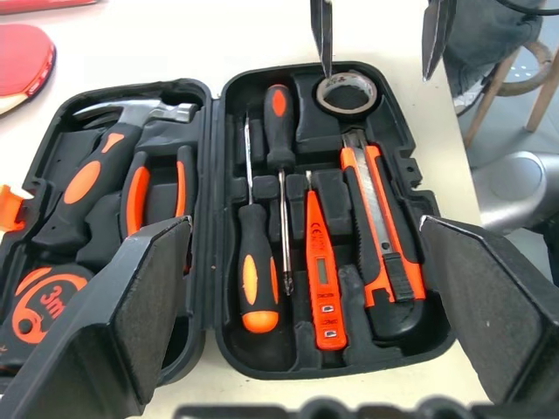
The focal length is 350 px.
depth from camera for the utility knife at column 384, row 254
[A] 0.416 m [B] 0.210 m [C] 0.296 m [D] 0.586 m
[B] 0.210 m
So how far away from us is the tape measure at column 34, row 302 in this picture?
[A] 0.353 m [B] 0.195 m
[B] 0.195 m
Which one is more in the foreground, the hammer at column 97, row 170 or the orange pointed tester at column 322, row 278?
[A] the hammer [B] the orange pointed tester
[B] the orange pointed tester
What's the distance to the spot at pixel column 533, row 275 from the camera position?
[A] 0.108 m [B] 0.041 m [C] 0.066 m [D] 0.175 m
[C] 0.066 m
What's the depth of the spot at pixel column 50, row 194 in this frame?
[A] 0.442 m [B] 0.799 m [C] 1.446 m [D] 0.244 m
[D] 0.244 m
